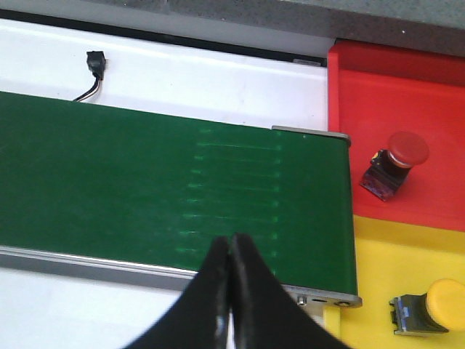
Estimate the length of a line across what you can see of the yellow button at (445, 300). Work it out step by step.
True size ≈ 3.5 cm
Endpoints: (445, 279), (445, 327)
Size in the image = 327 - 279 = 48 px
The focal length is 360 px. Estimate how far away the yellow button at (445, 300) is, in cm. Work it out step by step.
Distance from the camera = focal length · true size / size in the image = 360 · 3.5 / 48 = 26.2 cm
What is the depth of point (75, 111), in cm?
34.2
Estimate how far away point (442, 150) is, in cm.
43.6
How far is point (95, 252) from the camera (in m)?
0.28
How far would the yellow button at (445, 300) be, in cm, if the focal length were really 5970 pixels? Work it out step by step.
Distance from the camera = focal length · true size / size in the image = 5970 · 3.5 / 48 = 435.3 cm
